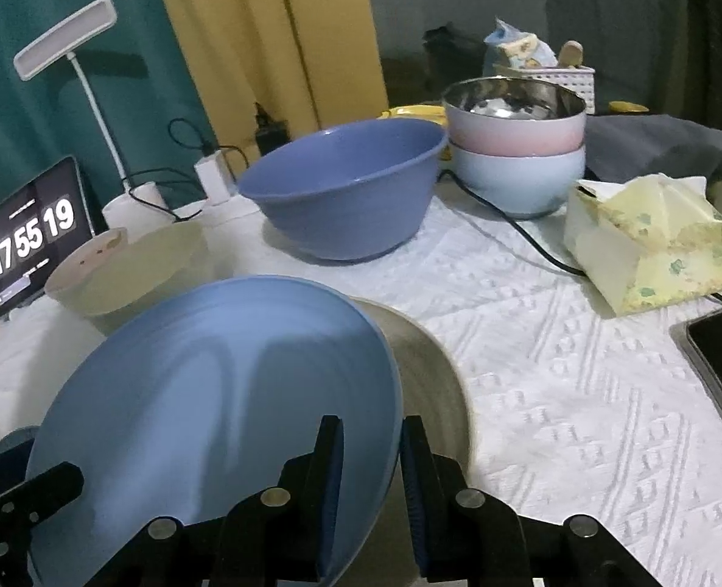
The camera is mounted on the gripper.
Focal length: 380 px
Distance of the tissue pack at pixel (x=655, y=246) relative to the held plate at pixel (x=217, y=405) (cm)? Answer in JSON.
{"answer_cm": 24.9}
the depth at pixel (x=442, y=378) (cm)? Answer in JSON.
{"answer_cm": 17.3}
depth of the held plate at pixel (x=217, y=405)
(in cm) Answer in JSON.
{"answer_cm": 17.7}
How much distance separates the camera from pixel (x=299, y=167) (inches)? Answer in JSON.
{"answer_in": 12.7}
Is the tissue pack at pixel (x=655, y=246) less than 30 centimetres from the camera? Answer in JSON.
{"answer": true}
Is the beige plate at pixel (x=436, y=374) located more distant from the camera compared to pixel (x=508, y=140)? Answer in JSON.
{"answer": false}
